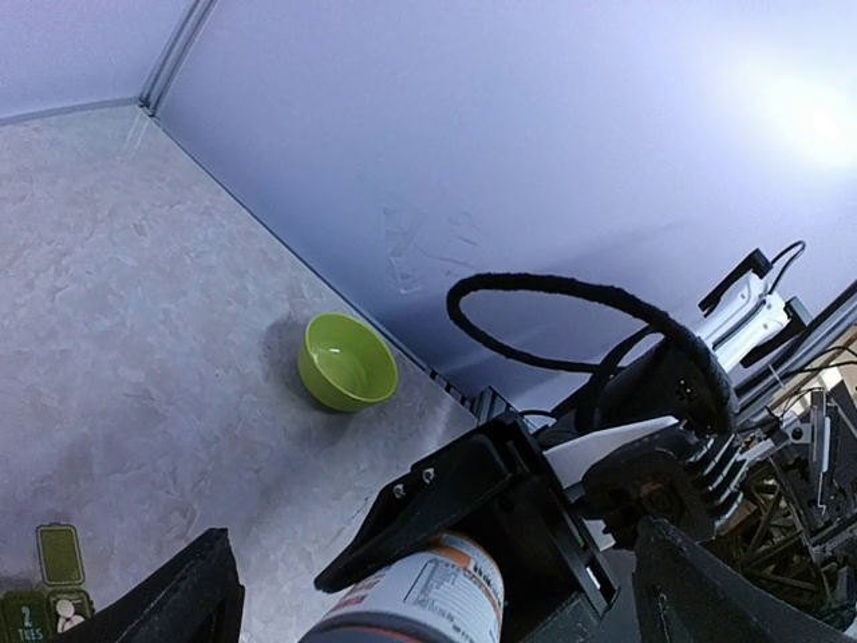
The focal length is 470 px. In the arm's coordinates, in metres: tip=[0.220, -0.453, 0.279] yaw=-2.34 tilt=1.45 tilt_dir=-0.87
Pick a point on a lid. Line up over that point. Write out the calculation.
Lid: at (60, 556)
Spot straight below the gripper: (368, 591)
Error right in the image ~ -0.093 m
Error up in the image ~ 0.037 m
Image right, in the arm's axes = (cos(yaw), sin(yaw)) = (cos(-2.34), sin(-2.34)) = (-0.696, -0.718)
Image up, in the arm's axes = (-sin(yaw), cos(yaw)) = (0.718, -0.696)
Move = error right * image right + error up * image up = -0.093 * (-0.696, -0.718) + 0.037 * (0.718, -0.696) = (0.091, 0.041) m
Target = tip + move = (0.220, -0.453) + (0.091, 0.041) = (0.311, -0.412) m
Length of the move = sqrt(0.091**2 + 0.041**2) = 0.100 m
Already lined up (within 0.02 m)? 0.100 >= 0.02, so no
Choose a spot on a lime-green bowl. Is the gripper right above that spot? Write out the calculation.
Lime-green bowl: at (346, 365)
Spot straight below the gripper: (368, 591)
Error right in the image ~ 0.080 m (measured in the arm's xy plane; from this camera angle, the point appears left of the landing spot)
Error up in the image ~ 0.350 m
Image right, in the arm's axes = (cos(yaw), sin(yaw)) = (cos(-2.34), sin(-2.34)) = (-0.696, -0.718)
Image up, in the arm's axes = (-sin(yaw), cos(yaw)) = (0.718, -0.696)
Move = error right * image right + error up * image up = 0.080 * (-0.696, -0.718) + 0.350 * (0.718, -0.696) = (0.196, -0.301) m
Target = tip + move = (0.220, -0.453) + (0.196, -0.301) = (0.416, -0.754) m
Length of the move = sqrt(0.196**2 + (-0.301)**2) = 0.359 m
Lined up (within 0.02 m)? 0.359 >= 0.02, so no
